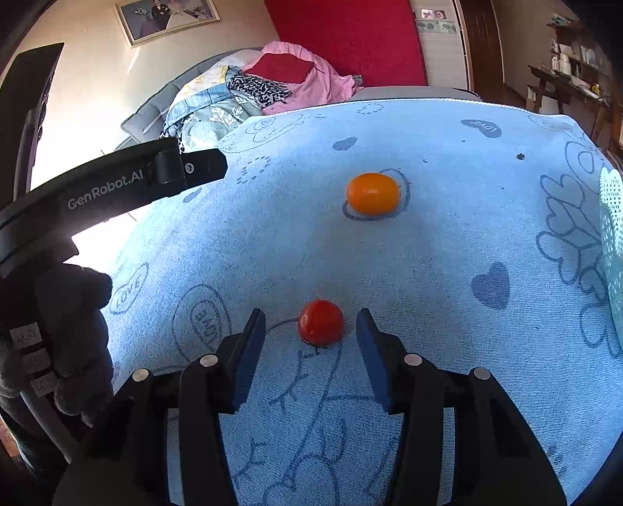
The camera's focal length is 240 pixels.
From the orange oval fruit located at <373, 194> to the small red tomato located at <320, 322> it is 10.7 centimeters.
The small red tomato located at <320, 322> is approximately 2.7 centimeters in width.
The distance between the lens and the orange oval fruit located at <373, 194> is 17.7 centimeters.
